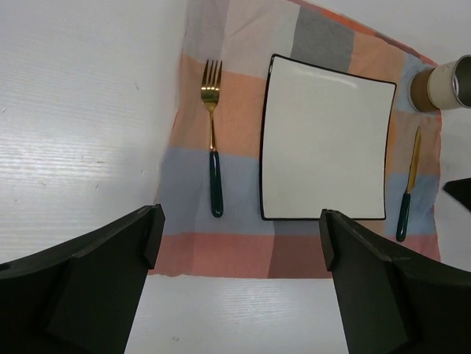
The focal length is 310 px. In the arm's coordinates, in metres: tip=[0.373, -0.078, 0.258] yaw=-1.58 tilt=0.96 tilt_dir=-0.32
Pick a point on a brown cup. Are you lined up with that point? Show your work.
Brown cup: at (449, 83)
Going straight down, the gripper lands at: (169, 195)
Gap right in the image: about 0.381 m
Gap up in the image: about 0.162 m
Image right, in the arm's axes = (cos(yaw), sin(yaw)) = (cos(-1.58), sin(-1.58)) = (-0.009, -1.000)
Image up, in the arm's axes = (-sin(yaw), cos(yaw)) = (1.000, -0.009)
Move = gap right * image right + gap up * image up = 0.381 * (-0.009, -1.000) + 0.162 * (1.000, -0.009) = (0.159, -0.382) m
New position = tip + move = (0.373, -0.078) + (0.159, -0.382) = (0.532, -0.460) m
Distance to move = sqrt(0.159^2 + (-0.382)^2) = 0.414 m
Lined up (within 0.02 m)? 0.414 >= 0.02, so no
